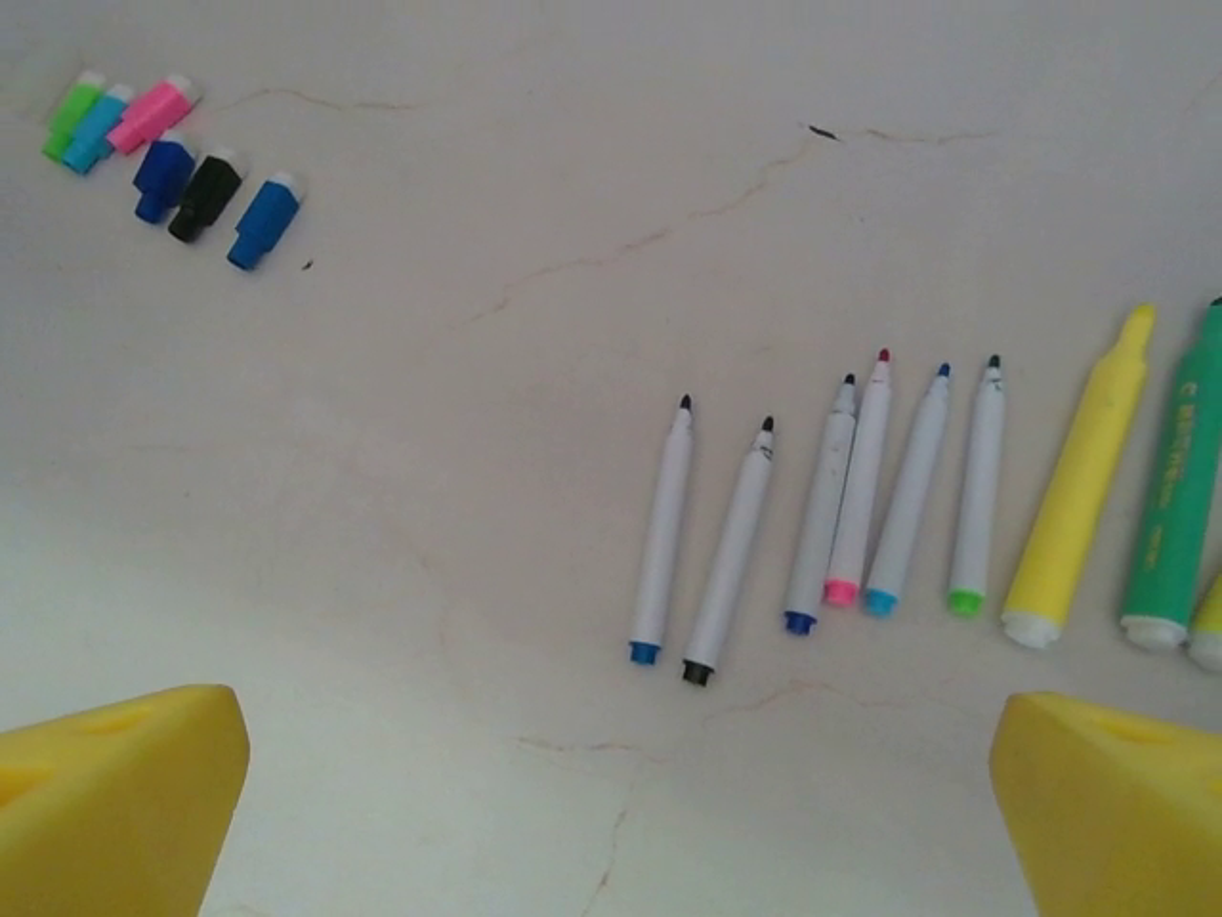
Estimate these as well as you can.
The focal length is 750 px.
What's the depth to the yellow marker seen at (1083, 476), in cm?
Somewhere near 22.3 centimetres.
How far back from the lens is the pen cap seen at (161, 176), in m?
The camera is 0.294 metres from the pen cap seen at (161, 176).
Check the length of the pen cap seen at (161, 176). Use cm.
Roughly 3.6 centimetres.
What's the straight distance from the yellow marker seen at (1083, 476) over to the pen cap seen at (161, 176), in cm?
34.7 centimetres or so.
